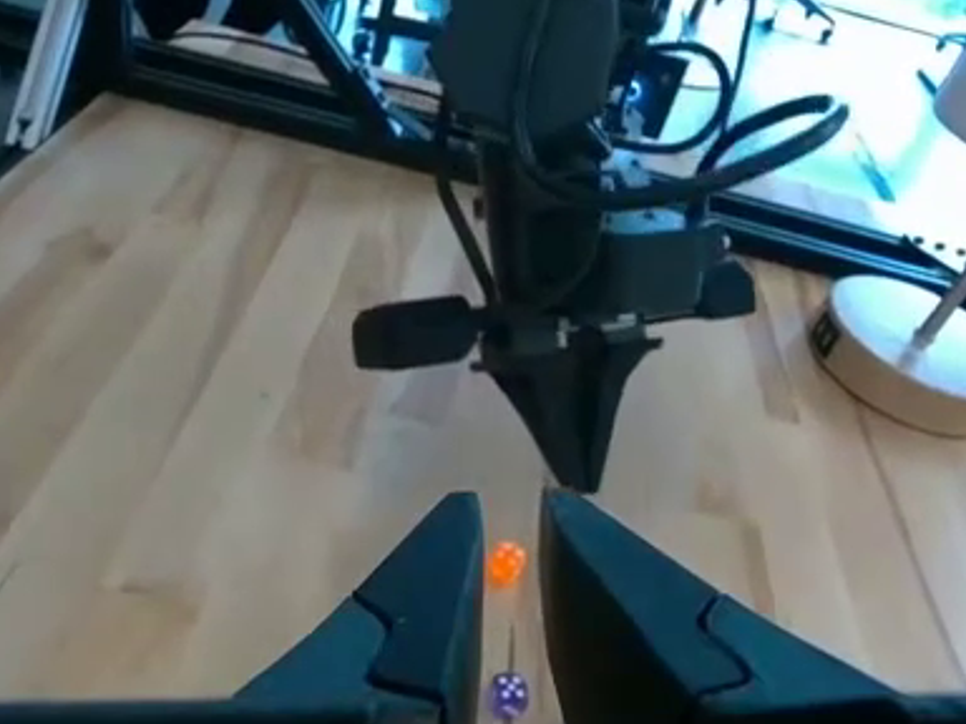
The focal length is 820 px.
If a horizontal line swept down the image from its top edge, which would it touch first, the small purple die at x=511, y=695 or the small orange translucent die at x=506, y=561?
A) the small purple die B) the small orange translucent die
B
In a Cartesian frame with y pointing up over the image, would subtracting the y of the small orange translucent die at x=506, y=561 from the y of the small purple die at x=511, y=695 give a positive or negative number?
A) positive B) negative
B
